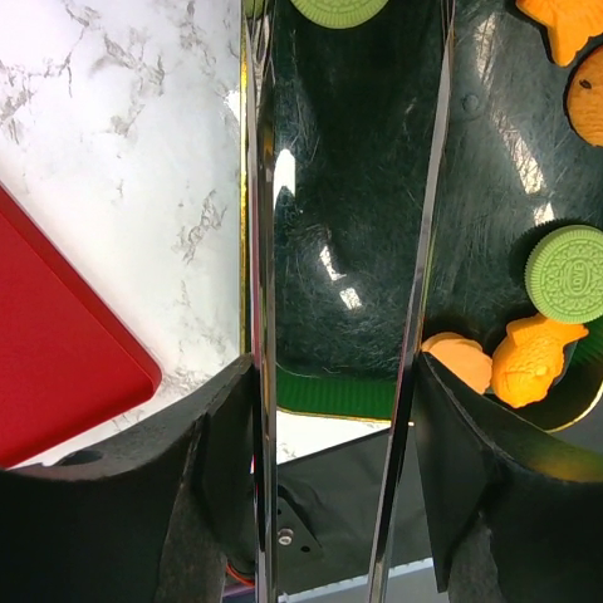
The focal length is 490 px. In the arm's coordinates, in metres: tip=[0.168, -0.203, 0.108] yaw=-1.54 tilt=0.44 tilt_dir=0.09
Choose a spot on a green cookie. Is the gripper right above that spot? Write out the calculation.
Green cookie: pixel (575, 266)
Where the gripper would land: (340, 256)
Offset right in the image ≈ 0.106 m
Offset up in the image ≈ 0.001 m
Image right, in the arm's axes = (cos(yaw), sin(yaw)) = (cos(-1.54), sin(-1.54)) = (0.031, -1.000)
Image up, in the arm's axes = (-sin(yaw), cos(yaw)) = (1.000, 0.031)
Move = offset right × image right + offset up × image up = 0.106 × (0.031, -1.000) + 0.001 × (1.000, 0.031) = (0.004, -0.106) m
Goal = tip + move = (0.168, -0.203) + (0.004, -0.106) = (0.172, -0.309) m
Length of the move = √(0.004² + (-0.106)²) = 0.106 m
Lined up (within 0.02 m)? 0.106 ≥ 0.02, so no
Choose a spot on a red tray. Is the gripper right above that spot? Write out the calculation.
Red tray: pixel (34, 363)
Where the gripper would land: (340, 256)
Offset right in the image ≈ -0.171 m
Offset up in the image ≈ -0.065 m
Image right, in the arm's axes = (cos(yaw), sin(yaw)) = (cos(-1.54), sin(-1.54)) = (0.031, -1.000)
Image up, in the arm's axes = (-sin(yaw), cos(yaw)) = (1.000, 0.031)
Move = offset right × image right + offset up × image up = -0.171 × (0.031, -1.000) + (-0.065) × (1.000, 0.031) = (-0.070, 0.169) m
Goal = tip + move = (0.168, -0.203) + (-0.070, 0.169) = (0.098, -0.034) m
Length of the move = √((-0.070)² + 0.169²) = 0.183 m
Lined up (within 0.02 m)? 0.183 ≥ 0.02, so no
